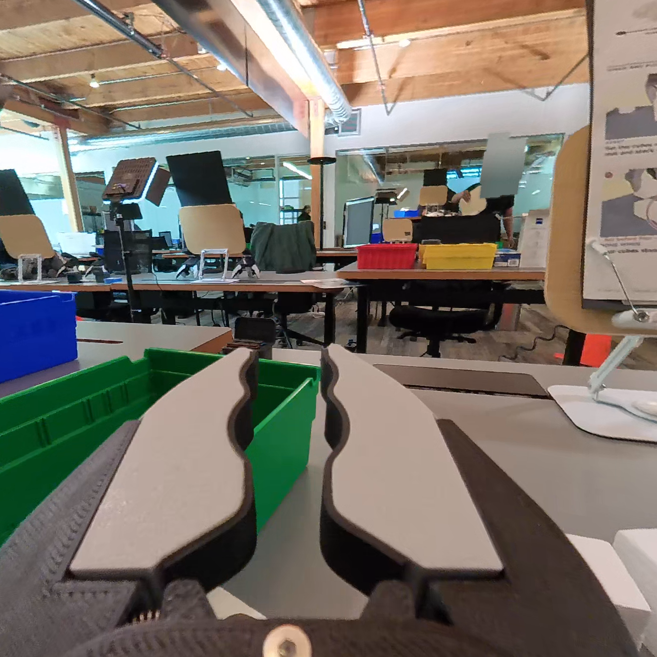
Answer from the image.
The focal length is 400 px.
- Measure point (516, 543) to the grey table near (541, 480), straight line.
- 37.2 cm
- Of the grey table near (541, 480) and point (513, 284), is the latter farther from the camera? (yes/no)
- Yes
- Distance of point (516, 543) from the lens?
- 6.6 cm
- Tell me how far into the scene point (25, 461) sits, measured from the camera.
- 29.0 cm
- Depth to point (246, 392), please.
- 10.0 cm
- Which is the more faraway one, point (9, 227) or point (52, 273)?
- Point (52, 273)
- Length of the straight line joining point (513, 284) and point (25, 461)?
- 209.0 cm
